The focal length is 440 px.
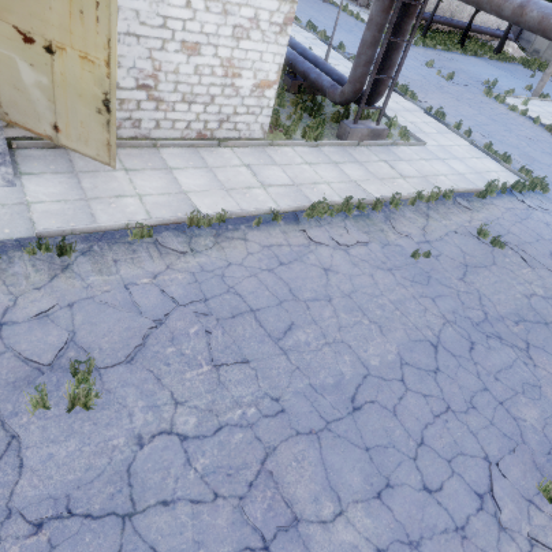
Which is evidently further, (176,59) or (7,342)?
(176,59)

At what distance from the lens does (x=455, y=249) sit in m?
10.9

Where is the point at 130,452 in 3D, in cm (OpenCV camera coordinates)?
(-173, 213, 551)

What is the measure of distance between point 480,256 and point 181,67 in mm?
8769

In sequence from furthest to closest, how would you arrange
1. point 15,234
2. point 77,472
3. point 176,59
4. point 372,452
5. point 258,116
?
point 258,116 → point 176,59 → point 15,234 → point 372,452 → point 77,472

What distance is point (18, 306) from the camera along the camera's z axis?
22.0ft

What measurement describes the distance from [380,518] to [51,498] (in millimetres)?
3837

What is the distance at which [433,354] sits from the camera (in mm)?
7903

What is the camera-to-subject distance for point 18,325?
6.48 meters

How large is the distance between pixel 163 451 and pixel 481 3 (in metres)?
11.1

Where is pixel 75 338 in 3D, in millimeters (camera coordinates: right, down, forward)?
(-2832, 874, 6534)

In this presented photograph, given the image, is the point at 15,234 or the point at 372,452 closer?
the point at 372,452

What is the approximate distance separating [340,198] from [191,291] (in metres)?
5.41

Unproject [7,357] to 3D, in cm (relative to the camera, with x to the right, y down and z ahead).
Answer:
(-351, 106, 609)

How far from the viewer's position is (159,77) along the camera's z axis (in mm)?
10413

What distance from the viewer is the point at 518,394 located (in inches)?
301

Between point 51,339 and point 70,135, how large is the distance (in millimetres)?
4716

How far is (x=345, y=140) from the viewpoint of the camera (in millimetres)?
14077

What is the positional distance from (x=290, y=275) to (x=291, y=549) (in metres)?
4.74

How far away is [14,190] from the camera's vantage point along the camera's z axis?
28.3 ft

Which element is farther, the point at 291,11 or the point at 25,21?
the point at 291,11

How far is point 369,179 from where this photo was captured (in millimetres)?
12668

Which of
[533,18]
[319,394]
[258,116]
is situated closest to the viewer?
[319,394]
